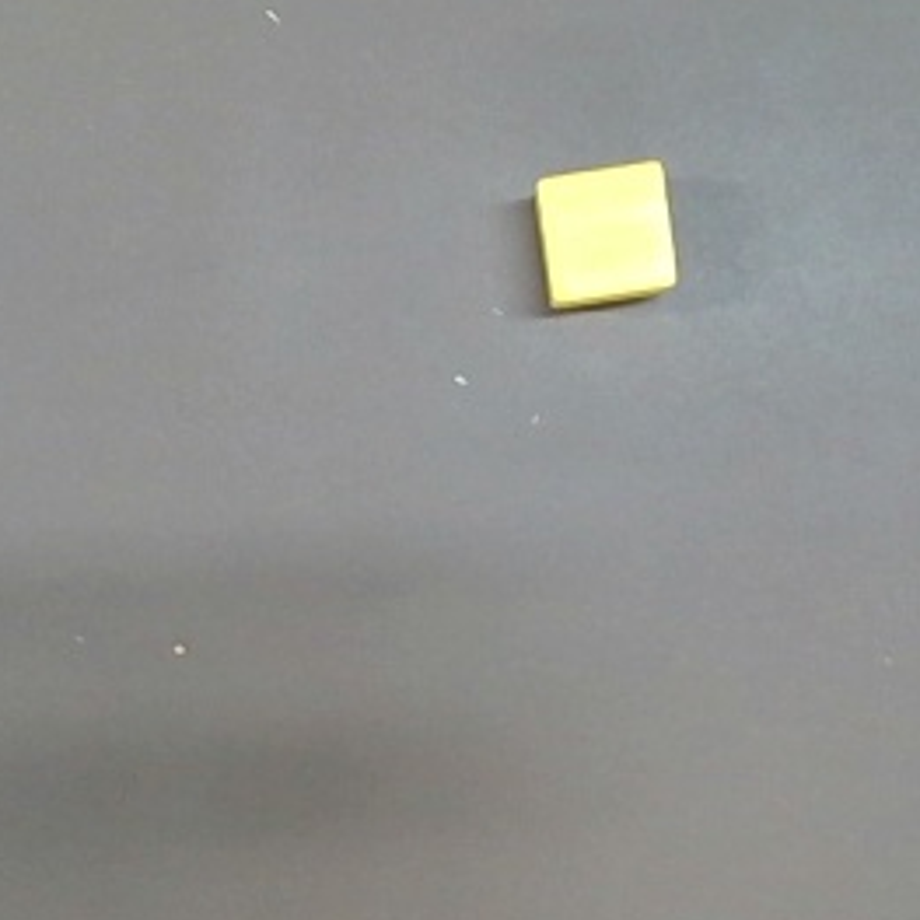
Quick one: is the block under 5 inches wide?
Yep
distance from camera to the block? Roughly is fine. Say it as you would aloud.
Twenty-one inches
